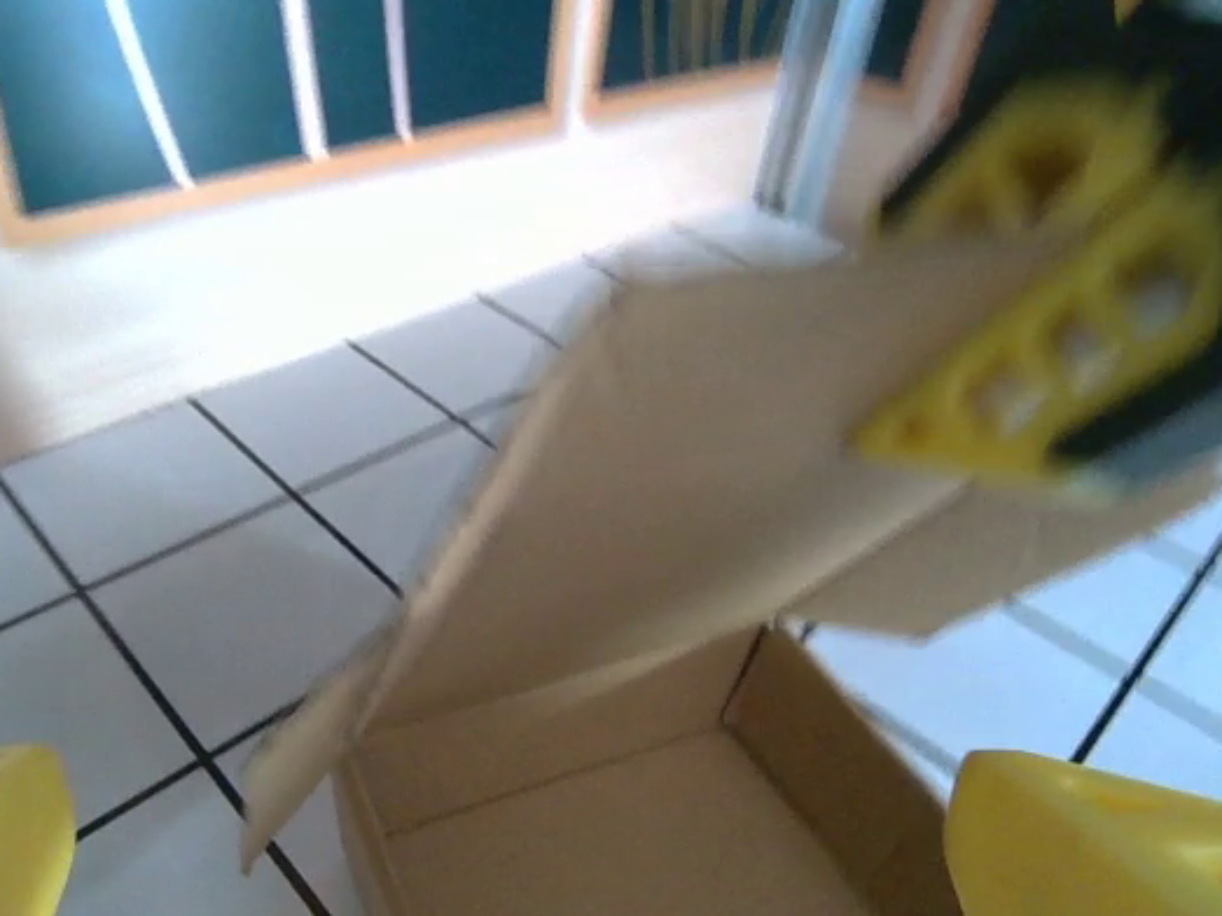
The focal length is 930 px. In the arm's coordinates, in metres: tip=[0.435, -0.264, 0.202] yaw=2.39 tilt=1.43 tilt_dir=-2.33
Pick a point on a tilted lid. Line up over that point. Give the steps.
Tilted lid: pixel (732, 454)
Spot straight below the gripper: below the image
Error right in the image ≈ 0.035 m
Error up in the image ≈ 0.060 m
Image right, in the arm's axes = (cos(yaw), sin(yaw)) = (cos(2.39), sin(2.39)) = (-0.731, 0.683)
Image up, in the arm's axes = (-sin(yaw), cos(yaw)) = (-0.683, -0.731)
Move = error right × image right + error up × image up = 0.035 × (-0.731, 0.683) + 0.060 × (-0.683, -0.731) = (-0.067, -0.020) m
Goal = tip + move = (0.435, -0.264) + (-0.067, -0.020) = (0.368, -0.284) m
Distance to move = √((-0.067)² + (-0.020)²) = 0.070 m
Lined up already (within 0.02 m)? 0.070 ≥ 0.02, so no
